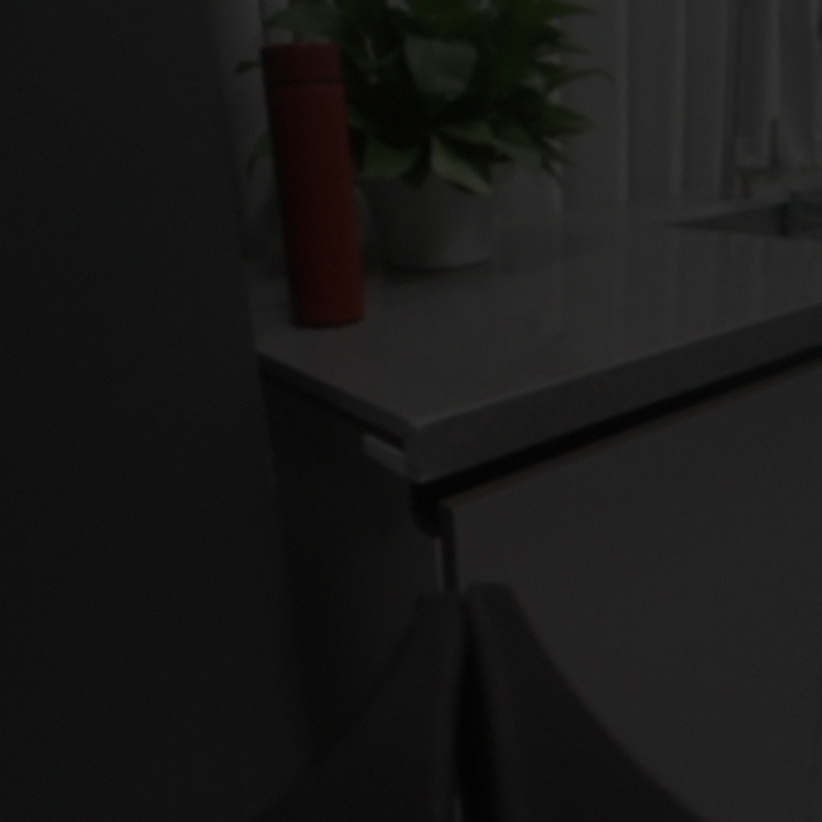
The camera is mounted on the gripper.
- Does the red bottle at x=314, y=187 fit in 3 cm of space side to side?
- no
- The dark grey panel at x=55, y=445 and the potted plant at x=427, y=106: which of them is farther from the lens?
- the potted plant
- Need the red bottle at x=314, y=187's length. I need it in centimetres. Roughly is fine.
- 25 cm
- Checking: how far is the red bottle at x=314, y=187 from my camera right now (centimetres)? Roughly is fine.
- 77 cm
